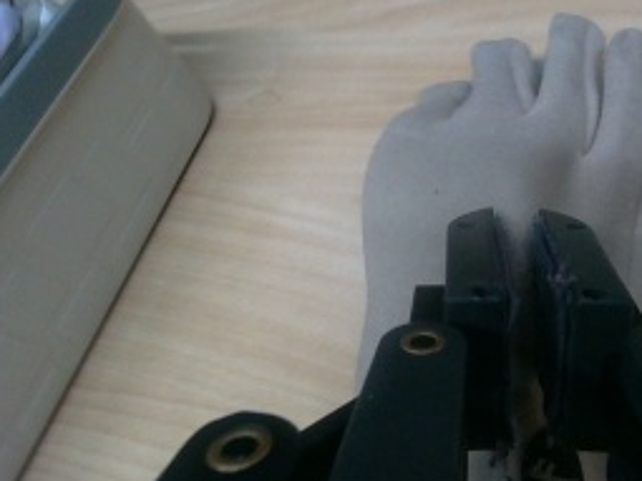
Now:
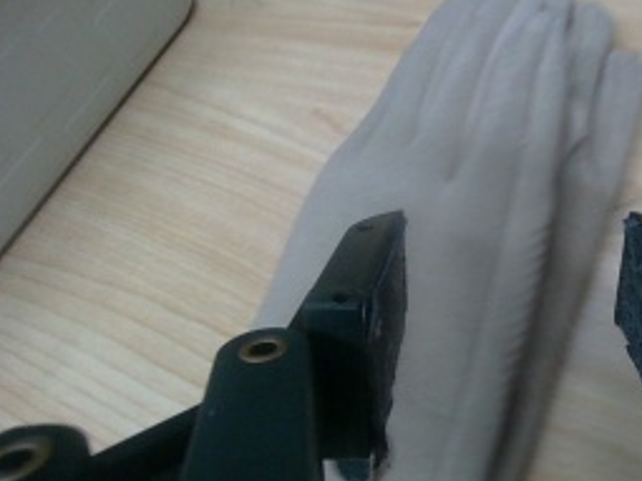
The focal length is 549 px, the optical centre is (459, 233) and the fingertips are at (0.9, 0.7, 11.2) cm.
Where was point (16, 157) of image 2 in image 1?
[73, 290]
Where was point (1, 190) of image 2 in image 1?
[63, 324]
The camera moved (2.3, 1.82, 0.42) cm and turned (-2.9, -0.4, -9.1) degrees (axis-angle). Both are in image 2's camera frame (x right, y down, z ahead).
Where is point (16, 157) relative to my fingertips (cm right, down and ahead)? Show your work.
In image 1: (73, 290)
Lens distortion: small
With the camera's turn undone = (73, 290) rotated by (2.9, 0.4, 9.1) degrees = (77, 201)
Shift in x = 77 − 16 = 61 px
Pixels from centre = 77 − 459 = -382 px
Depth = (focal length × move right − pixels from centre × move ahead) / shift = (549 × 2.3 − (-382) × 0.42) / 61 = (1262.7 − (-160.44)) / 61 = 1423.14 / 61 = 23.3 cm
Right of the camera ≈ -19.0 cm
Down from the camera ≈ -3.3 cm
Offset = (right, down, depth) − fingertips = (-19.0, -3.3, 23.3) − (0.9, 0.7, 11.2) = (-19.9, -4.0, 12.1) cm
Between the fingers? no
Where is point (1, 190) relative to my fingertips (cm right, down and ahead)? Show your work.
In image 1: (63, 324)
Lens distortion: small
With the camera's turn undone = (63, 324) rotated by (2.9, 0.4, 9.1) degrees = (63, 233)
Shift in x = 63 − 1 = 62 px
Pixels from centre = 63 − 459 = -396 px
Depth = (focal length × move right − pixels from centre × move ahead) / shift = (549 × 2.3 − (-396) × 0.42) / 62 = (1262.7 − (-166.32)) / 62 = 1429.02 / 62 = 23.0 cm
Right of the camera ≈ -19.4 cm
Down from the camera ≈ -1.8 cm
Offset = (right, down, depth) − fingertips = (-19.4, -1.8, 23.0) − (0.9, 0.7, 11.2) = (-20.3, -2.5, 11.8) cm
Between the fingers? no
